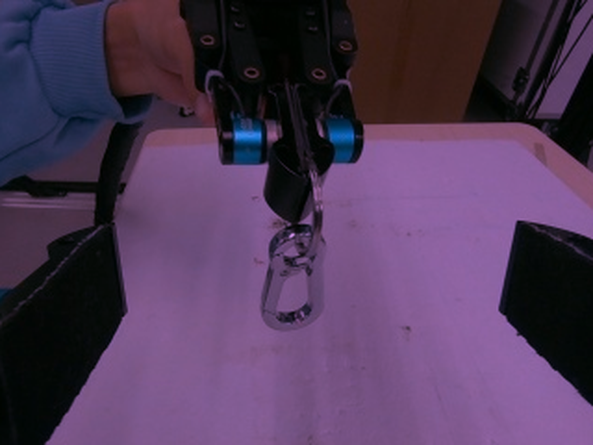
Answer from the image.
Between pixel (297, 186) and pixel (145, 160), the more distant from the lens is pixel (145, 160).
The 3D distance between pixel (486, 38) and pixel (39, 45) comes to 194.7 centimeters.
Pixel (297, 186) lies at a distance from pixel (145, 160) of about 42.2 centimeters.
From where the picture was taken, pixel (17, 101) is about 25.2 centimeters away.
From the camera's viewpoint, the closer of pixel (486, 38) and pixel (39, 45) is pixel (39, 45).
